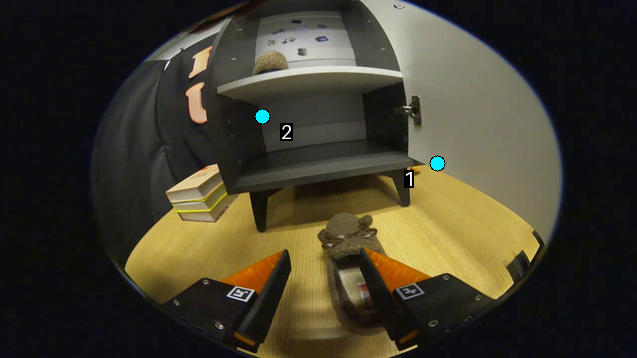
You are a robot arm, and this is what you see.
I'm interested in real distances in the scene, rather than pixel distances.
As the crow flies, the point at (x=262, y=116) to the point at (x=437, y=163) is 481 mm.
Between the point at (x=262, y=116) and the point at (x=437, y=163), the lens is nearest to the point at (x=437, y=163).
